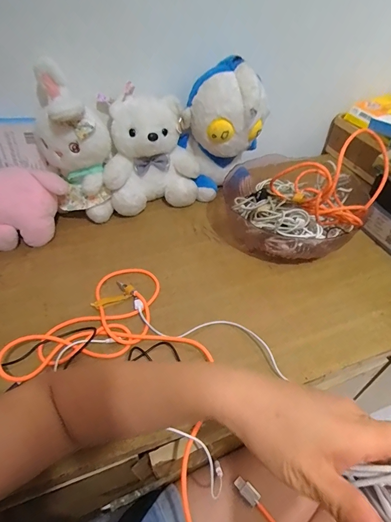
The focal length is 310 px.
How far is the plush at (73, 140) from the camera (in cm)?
57.2
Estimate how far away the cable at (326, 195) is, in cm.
51.2
